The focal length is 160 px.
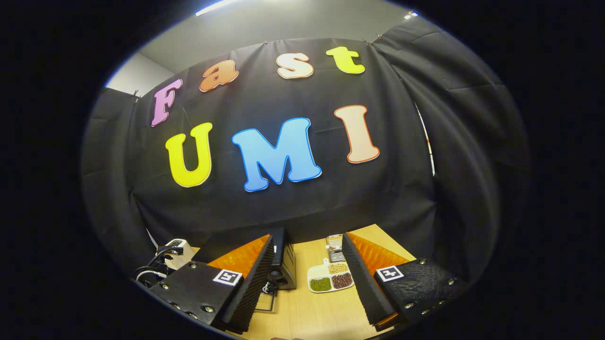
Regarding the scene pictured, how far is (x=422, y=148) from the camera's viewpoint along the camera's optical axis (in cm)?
65.1

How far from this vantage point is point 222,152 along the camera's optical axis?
1.977ft

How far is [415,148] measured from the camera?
0.654 meters

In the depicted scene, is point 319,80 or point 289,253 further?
point 319,80

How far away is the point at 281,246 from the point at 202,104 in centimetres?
80.5

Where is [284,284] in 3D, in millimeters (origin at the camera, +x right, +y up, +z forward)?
(-59, -395, 350)

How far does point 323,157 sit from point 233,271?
612 millimetres

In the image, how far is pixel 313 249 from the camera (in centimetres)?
62.6

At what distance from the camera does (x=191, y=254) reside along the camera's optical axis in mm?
489

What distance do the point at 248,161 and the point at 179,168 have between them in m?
0.388

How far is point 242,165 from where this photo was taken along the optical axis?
2.036ft

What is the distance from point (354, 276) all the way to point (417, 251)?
3.521 feet

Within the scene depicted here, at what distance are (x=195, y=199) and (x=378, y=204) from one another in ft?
3.054

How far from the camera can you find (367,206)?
0.703 m

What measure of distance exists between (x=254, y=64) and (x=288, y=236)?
0.968m

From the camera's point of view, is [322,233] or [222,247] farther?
[322,233]

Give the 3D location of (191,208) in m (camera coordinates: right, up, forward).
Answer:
(-0.578, -0.204, 0.606)

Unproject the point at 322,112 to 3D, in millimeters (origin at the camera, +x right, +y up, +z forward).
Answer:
(83, 313, 631)

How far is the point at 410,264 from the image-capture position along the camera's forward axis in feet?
0.200

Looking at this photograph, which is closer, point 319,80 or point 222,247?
point 222,247

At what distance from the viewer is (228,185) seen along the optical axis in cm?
62.2
